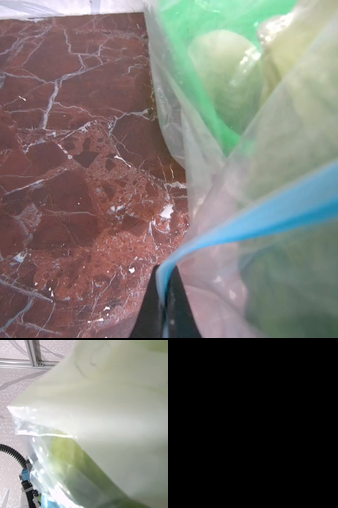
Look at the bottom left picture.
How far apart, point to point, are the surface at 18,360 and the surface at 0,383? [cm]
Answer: ~14.4 centimetres.
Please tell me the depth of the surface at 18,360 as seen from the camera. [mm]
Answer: ~765 millimetres.
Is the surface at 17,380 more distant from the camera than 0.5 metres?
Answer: Yes.
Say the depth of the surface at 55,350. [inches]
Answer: ~27.7 inches.
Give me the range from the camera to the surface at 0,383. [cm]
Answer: ~76.3 centimetres.
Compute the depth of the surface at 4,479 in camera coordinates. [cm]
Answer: ~71.4 centimetres.
